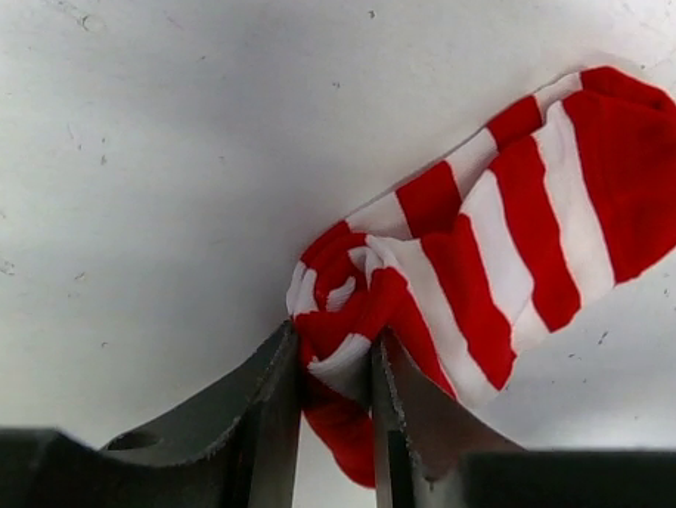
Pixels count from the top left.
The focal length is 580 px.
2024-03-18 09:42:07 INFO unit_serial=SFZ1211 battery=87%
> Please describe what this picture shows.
A dark two-fingered gripper is holding a red-and-white striped fabric item, which resembles a sock, over a pale surface with small dark marks.
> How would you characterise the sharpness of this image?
Somewhat soft, with limited fine detail.
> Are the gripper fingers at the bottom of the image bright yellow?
No, they are dark grey or black.
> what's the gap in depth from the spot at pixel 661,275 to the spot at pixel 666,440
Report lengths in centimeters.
7.7
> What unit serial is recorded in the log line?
SFZ1211
